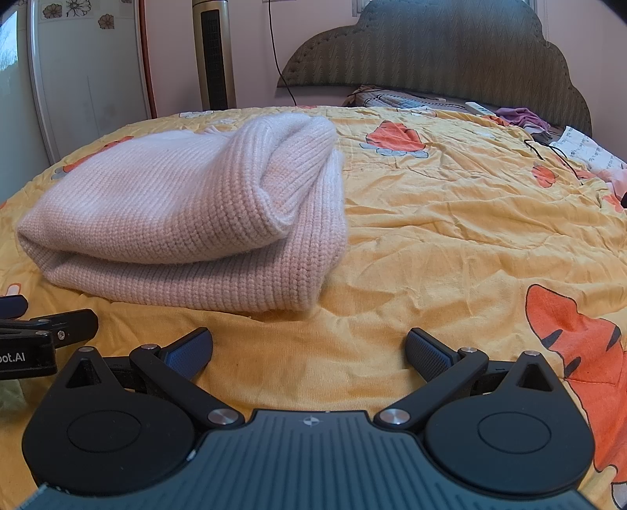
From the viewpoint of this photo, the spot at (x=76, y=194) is 14 centimeters away.
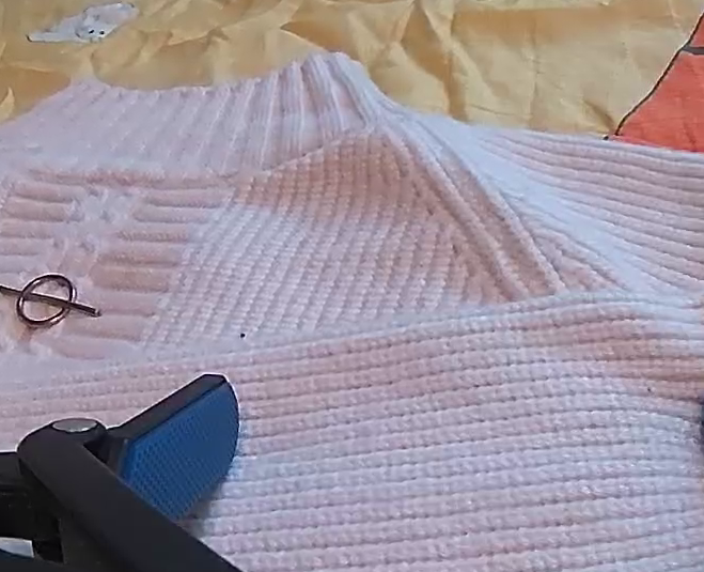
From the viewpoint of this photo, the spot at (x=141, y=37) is 36 centimeters away.
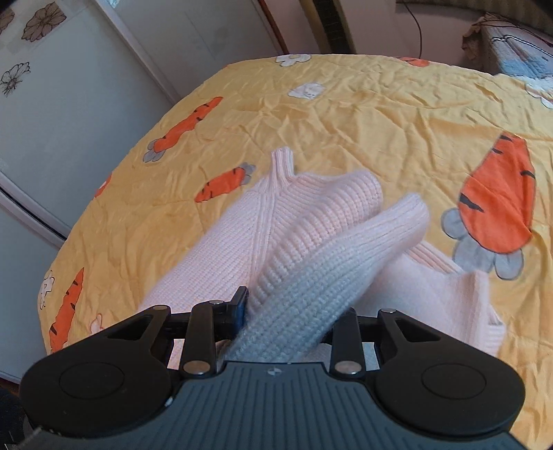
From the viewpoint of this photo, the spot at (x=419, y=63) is 35 centimeters away.
